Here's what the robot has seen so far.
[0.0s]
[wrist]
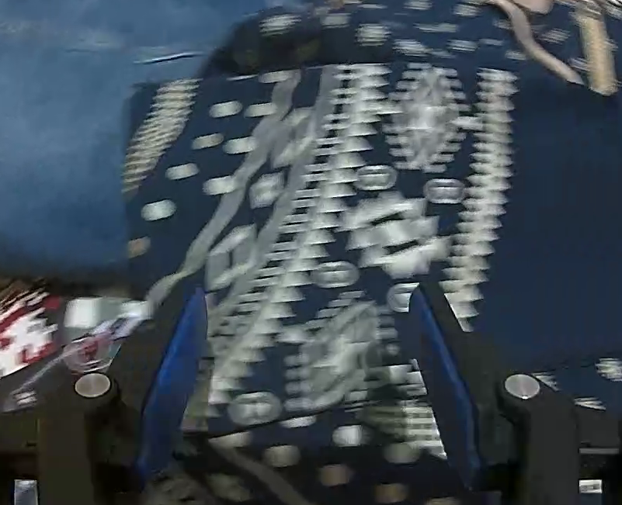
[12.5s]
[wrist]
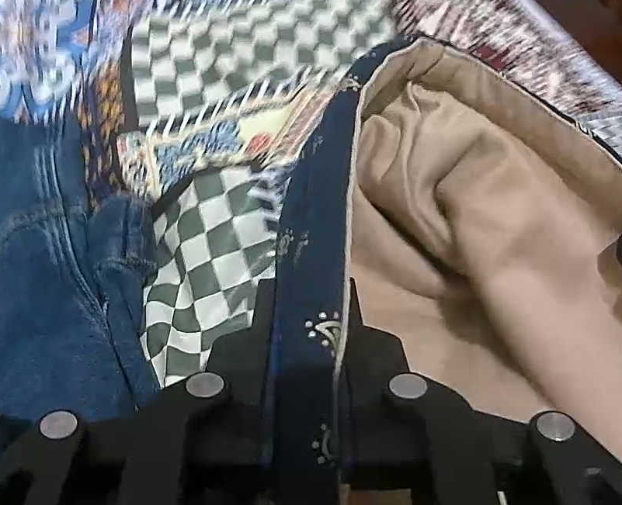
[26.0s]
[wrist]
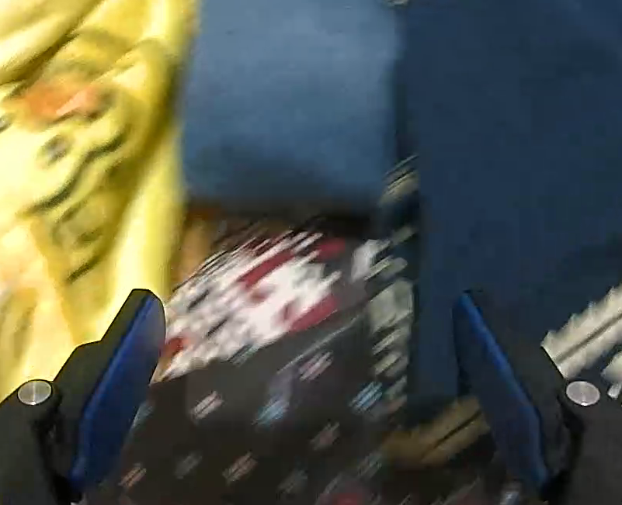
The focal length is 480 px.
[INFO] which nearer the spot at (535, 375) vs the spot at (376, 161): spot at (535, 375)
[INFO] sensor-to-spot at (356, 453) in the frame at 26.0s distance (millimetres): 127
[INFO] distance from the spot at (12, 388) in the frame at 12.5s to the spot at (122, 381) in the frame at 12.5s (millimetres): 53
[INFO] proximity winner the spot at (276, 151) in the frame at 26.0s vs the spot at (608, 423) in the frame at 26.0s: spot at (608, 423) in the frame at 26.0s
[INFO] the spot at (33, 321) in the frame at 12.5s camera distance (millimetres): 194
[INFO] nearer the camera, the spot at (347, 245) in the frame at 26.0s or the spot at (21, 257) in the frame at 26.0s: spot at (21, 257) in the frame at 26.0s
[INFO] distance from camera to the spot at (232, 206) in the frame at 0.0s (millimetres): 184
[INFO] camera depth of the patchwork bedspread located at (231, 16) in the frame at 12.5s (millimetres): 286
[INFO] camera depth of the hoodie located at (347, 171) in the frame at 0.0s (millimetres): 190
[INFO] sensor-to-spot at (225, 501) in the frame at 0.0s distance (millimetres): 152
